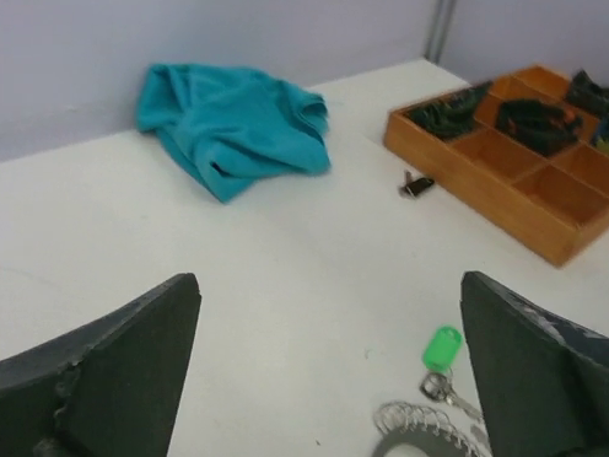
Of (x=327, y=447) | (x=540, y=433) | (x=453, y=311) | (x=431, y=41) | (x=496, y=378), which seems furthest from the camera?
(x=431, y=41)

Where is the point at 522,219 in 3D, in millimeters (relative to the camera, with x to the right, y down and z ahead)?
(221, -9, 471)

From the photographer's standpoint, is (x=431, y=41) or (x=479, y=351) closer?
(x=479, y=351)

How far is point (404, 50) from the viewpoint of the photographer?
2.741 feet

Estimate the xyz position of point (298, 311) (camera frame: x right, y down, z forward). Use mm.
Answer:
(-4, 68, 397)

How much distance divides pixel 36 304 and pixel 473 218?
416 millimetres

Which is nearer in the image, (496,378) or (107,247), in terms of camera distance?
(496,378)

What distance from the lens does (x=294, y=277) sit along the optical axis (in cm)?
42.4

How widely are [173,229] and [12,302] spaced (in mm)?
139

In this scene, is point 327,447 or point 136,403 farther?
point 327,447

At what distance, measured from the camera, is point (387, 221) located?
1.612 ft

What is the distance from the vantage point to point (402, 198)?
523mm

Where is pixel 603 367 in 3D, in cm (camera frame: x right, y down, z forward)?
(4.7, 2.2, 7.3)

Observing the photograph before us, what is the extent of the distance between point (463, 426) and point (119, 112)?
49.6 cm

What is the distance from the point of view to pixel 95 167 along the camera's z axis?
1.688 feet

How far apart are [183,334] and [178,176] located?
1.320 feet

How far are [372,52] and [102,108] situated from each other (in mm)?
442

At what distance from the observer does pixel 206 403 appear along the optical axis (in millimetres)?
333

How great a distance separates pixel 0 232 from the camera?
1.424ft

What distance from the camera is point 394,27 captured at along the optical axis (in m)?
0.788

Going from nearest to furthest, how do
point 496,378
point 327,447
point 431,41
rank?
point 496,378
point 327,447
point 431,41

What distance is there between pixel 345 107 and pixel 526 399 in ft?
1.989

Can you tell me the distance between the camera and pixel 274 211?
0.487 meters
